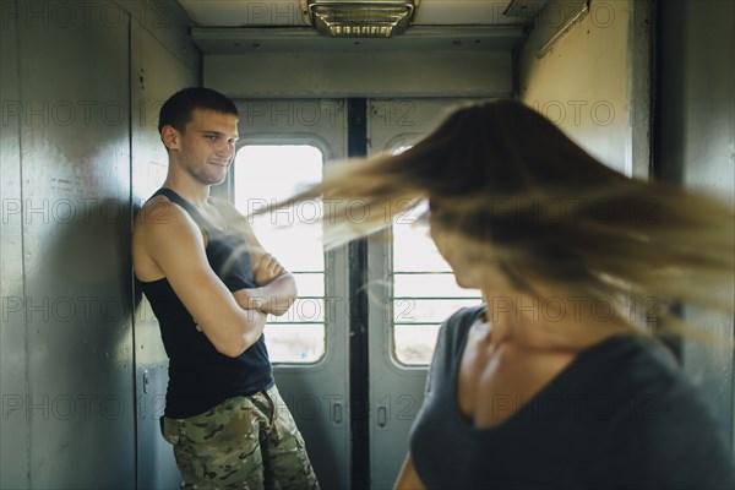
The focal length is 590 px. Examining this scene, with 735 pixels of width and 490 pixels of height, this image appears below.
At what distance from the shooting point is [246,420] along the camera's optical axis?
223 centimetres

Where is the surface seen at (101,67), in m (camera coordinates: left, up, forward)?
(0.97, 0.64, 2.14)

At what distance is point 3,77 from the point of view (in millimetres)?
1565

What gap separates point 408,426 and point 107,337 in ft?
6.07

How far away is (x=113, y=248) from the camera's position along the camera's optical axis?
7.36 ft

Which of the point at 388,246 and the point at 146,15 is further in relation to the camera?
the point at 388,246

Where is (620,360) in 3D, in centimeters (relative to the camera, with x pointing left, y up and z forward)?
(-37, -17, 86)

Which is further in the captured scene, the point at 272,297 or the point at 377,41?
the point at 377,41

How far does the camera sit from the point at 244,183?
337 cm

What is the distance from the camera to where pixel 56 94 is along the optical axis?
183cm

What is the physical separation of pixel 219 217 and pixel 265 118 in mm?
863

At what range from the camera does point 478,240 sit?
970 mm

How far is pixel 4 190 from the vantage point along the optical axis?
1.54 meters

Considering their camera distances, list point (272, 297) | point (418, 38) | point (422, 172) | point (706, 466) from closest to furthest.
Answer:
point (706, 466) < point (422, 172) < point (272, 297) < point (418, 38)

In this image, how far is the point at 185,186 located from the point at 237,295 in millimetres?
535

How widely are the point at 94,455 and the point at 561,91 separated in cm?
238

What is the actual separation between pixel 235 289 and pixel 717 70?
5.93ft

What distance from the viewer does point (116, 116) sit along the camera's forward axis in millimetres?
2238

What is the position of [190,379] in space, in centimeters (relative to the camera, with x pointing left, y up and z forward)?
(67, -51, 222)

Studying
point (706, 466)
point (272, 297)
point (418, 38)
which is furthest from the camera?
point (418, 38)

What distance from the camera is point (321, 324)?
135 inches

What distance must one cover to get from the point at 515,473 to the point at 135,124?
6.82 ft

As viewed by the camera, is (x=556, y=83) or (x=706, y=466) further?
(x=556, y=83)
